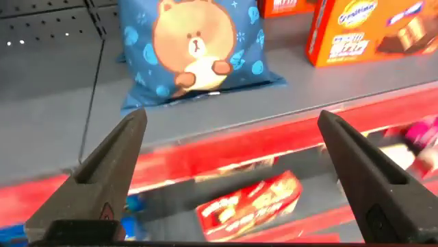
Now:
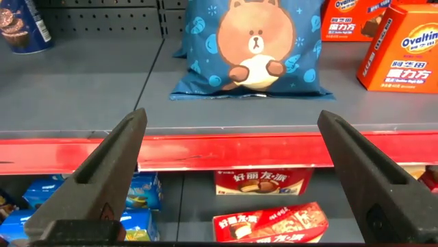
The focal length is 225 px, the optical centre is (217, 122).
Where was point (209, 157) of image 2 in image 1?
[173, 170]
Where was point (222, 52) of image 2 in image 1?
[163, 61]
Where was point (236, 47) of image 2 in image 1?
[176, 54]
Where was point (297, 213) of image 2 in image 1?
[273, 185]
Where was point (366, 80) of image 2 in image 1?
[313, 58]
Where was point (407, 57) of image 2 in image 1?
[345, 33]
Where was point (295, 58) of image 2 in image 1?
[240, 54]
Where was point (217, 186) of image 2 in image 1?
[196, 175]
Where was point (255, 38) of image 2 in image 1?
[194, 41]
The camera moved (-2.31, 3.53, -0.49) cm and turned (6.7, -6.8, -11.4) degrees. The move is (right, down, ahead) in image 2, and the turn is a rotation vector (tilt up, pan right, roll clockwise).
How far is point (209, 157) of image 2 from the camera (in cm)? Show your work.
Same point in image 1: (173, 170)
Lens distortion: small
With the camera's turn undone = (173, 170) rotated by (-6.7, 6.8, 11.4) degrees = (188, 190)
Parallax in y = 190 − 157 = 33 px
Pixels from centre = 190 − 122 = 68 px
Depth = (focal length × move down − pixels from centre × move ahead) / parallax = (225 × 3.53 − 68 × (-0.49)) / 33 = (794.25 − (-33.32)) / 33 = 827.57 / 33 = 25.1 cm
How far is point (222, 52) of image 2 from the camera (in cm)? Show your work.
Same point in image 1: (163, 61)
Lens distortion: small
With the camera's turn undone = (163, 61) rotated by (-6.7, 6.8, 11.4) degrees = (201, 83)
Parallax in y = 83 − 52 = 31 px
Pixels from centre = 83 − 122 = -39 px
Depth = (focal length × move down − pixels from centre × move ahead) / parallax = (225 × 3.53 − (-39) × (-0.49)) / 31 = (794.25 − 19.11) / 31 = 775.14 / 31 = 25.0 cm
